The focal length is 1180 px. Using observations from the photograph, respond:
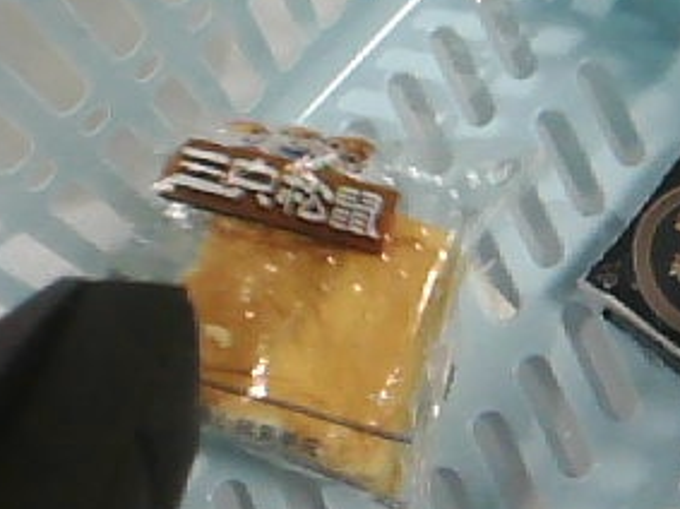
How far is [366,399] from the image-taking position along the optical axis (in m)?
0.33

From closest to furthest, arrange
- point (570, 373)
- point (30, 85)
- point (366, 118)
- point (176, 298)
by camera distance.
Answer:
point (176, 298)
point (30, 85)
point (570, 373)
point (366, 118)

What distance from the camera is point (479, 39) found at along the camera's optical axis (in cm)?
39.7

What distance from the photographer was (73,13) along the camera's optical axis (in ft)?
0.91

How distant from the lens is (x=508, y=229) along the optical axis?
381 millimetres

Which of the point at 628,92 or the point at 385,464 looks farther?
the point at 628,92

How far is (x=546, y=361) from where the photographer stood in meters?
0.37

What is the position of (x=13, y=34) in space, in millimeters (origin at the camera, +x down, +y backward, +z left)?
(-49, -268, 72)

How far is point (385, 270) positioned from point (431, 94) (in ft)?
0.28

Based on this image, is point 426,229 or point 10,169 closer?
point 10,169

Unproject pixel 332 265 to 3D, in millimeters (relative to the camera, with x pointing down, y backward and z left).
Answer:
(3, -333, 2)

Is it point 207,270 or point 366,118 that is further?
point 366,118

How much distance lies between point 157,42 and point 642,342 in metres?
0.17

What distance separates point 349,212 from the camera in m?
0.33

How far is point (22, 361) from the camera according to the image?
10.1 centimetres

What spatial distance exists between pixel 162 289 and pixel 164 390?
1.3cm

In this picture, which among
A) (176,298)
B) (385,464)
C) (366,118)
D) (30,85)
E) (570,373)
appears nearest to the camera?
(176,298)

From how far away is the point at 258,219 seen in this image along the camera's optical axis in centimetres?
32.7

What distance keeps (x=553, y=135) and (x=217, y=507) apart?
0.16 meters

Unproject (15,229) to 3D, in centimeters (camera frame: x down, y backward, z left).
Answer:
(-0.7, -32.6, 8.5)

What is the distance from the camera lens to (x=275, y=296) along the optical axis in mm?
334

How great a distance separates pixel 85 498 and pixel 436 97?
1.041 ft

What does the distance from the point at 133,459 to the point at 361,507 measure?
0.28 meters
